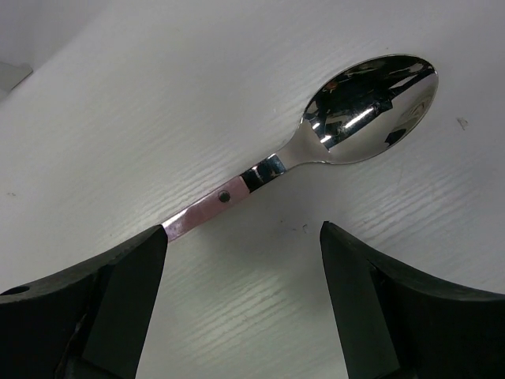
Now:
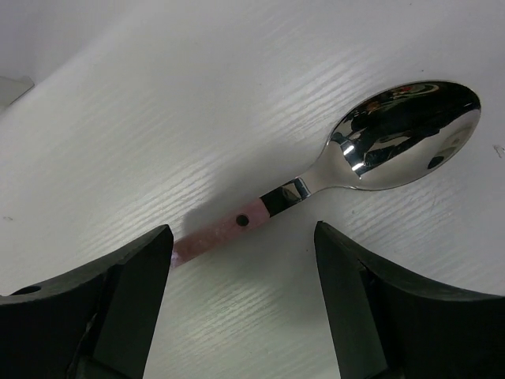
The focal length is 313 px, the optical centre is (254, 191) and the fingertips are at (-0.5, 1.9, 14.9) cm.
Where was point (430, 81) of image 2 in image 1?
[387, 56]
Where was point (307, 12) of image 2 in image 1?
out of view
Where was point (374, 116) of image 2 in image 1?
[338, 92]
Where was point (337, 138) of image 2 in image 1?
[307, 116]
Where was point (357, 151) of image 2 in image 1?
[324, 126]
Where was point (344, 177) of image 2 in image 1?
[315, 152]
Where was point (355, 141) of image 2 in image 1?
[322, 117]
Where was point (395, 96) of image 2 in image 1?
[348, 74]
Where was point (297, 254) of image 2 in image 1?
[281, 229]
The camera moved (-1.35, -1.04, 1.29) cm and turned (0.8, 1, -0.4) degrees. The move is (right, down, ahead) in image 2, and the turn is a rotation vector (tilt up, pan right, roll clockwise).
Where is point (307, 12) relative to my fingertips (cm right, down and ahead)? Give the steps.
Same point in image 1: out of view, so can't triangulate
Estimated depth ≈ 14.4 cm
Right of the camera ≈ 2.5 cm
Down from the camera ≈ -8.4 cm
From the fingertips = (right, down, depth) - fingertips = (2.5, -8.4, 14.4) - (-0.5, 1.9, 14.9) = (3.0, -10.3, -0.5) cm
Between the fingers? no
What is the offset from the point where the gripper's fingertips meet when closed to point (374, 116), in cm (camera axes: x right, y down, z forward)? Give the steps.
Same point in image 1: (338, 92)
Lens distortion: small
With the camera's turn undone = (338, 92) rotated by (-0.8, -1, 0.4) degrees = (332, 98)
Shift in x = 332 - 374 = -42 px
Pixels from centre = 332 - 254 = 78 px
Depth = (focal length × move right - pixels from centre × move ahead) / shift = (313 × (-1.35) - 78 × 1.29) / (-42) = (-422.55 - 100.62) / (-42) = -523.17 / (-42) = 12.5 cm
Right of the camera = (x - centre x) × depth / focal length = (374 - 254) × 12.5 / 313 = 4.8 cm
Down from the camera = (y - centre y) × depth / focal length = (116 - 191) × 12.5 / 313 = -3.0 cm
From the fingertips = (right, down, depth) - fingertips = (4.8, -3.0, 12.5) - (-0.5, 1.9, 14.9) = (5.3, -4.9, -2.4) cm
Between the fingers? no
